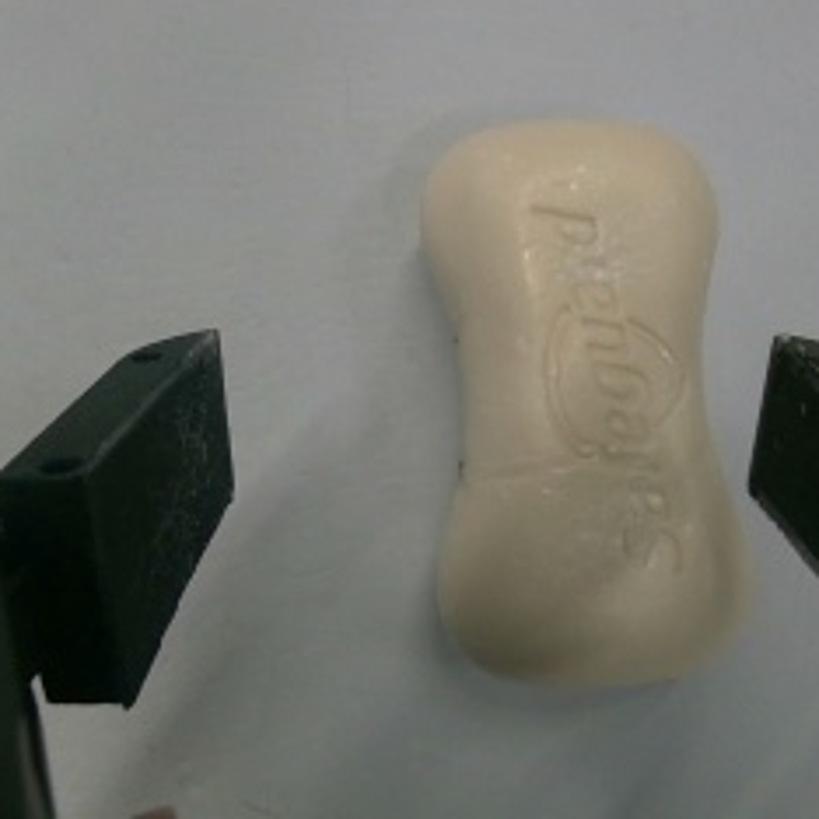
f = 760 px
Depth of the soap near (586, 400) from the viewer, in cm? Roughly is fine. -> 12
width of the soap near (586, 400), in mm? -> 39
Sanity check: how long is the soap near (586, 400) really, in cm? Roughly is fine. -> 9
